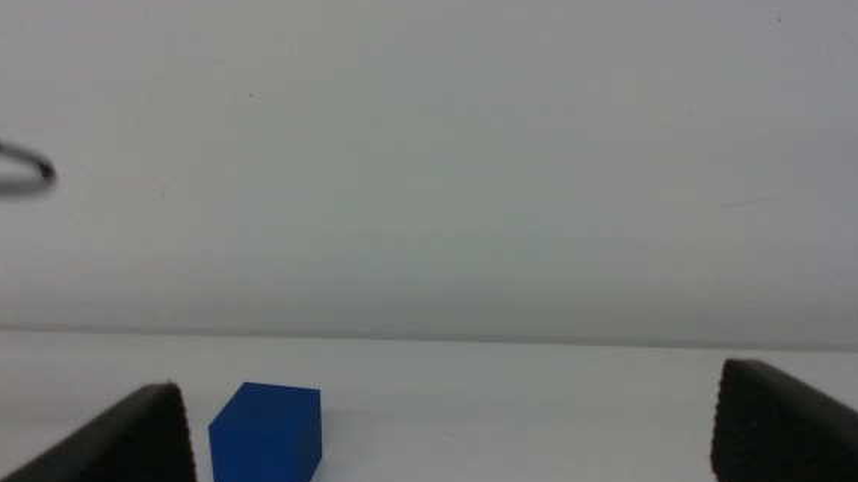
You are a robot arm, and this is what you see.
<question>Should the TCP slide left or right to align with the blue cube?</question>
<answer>left</answer>
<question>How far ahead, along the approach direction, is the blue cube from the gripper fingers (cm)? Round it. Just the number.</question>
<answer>24</answer>
